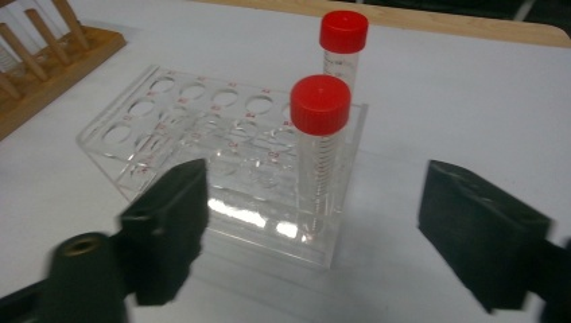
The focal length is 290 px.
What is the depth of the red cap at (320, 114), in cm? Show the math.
Real span ~ 2.1 cm
Opposite edges: (320, 76), (320, 135)
Span in the image = 135 - 76 = 59 px
Distance = focal length * real span / span in the image = 290 * 2.1 / 59 = 10.3 cm
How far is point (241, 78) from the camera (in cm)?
31.4
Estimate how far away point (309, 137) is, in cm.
10.3
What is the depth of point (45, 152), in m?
0.26
